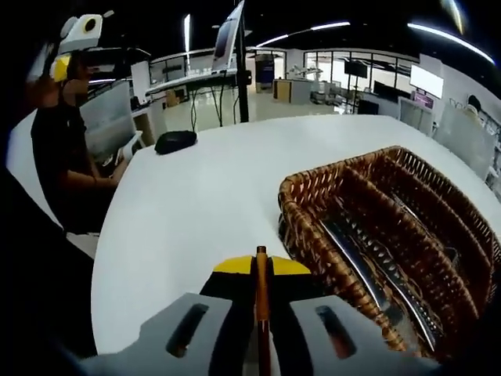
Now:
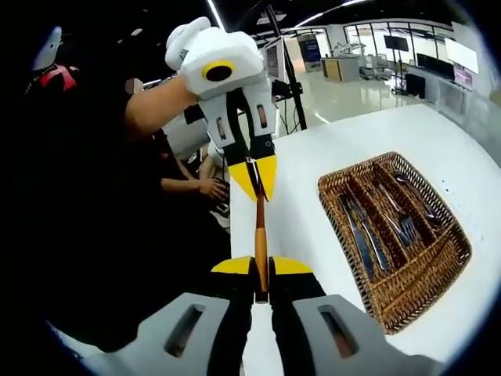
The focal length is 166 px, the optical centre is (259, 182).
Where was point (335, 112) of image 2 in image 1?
hidden
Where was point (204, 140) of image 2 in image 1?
[126, 140]
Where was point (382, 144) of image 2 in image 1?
[365, 143]
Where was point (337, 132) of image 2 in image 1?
[295, 126]
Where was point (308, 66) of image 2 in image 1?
[258, 87]
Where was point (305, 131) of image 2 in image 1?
[248, 124]
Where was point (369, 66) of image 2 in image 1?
[321, 92]
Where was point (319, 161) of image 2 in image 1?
[271, 160]
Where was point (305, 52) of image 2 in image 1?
[260, 73]
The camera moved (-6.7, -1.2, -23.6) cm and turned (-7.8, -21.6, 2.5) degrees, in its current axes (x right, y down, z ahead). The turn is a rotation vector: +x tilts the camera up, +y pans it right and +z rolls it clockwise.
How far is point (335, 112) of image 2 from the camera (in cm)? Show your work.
Match in image 1: hidden, so can't triangulate
Estimated depth ≈ 253.9 cm
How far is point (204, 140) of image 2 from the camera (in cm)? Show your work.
Match in image 1: (126, 140)
Lens distortion: too large to triangulate
Estimated depth ≈ 111.0 cm
